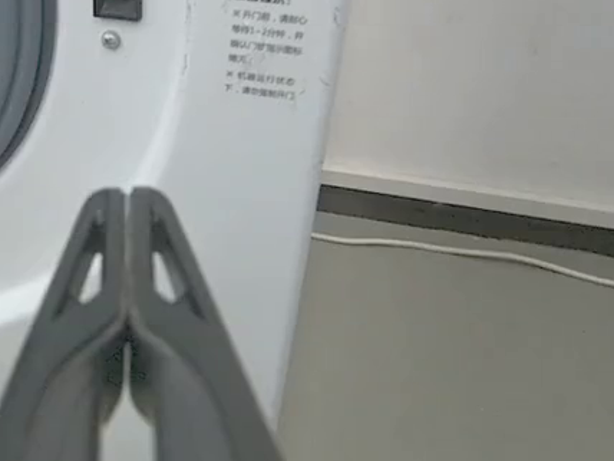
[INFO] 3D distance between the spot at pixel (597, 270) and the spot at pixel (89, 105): 76.1 cm
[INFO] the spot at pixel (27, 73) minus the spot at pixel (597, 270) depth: -62.7 cm
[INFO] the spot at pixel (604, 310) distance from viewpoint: 90.0 cm
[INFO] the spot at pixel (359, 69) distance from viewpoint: 86.8 cm
